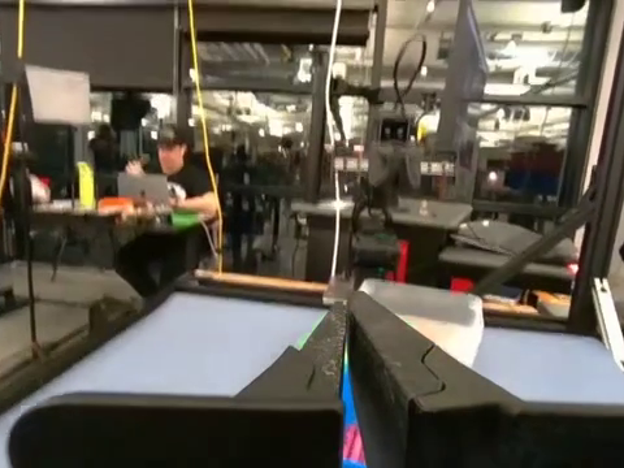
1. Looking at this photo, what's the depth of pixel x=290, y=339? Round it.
approx. 0.6 metres
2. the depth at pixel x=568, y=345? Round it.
approx. 0.7 metres
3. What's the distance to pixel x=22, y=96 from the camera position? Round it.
approx. 3.0 metres
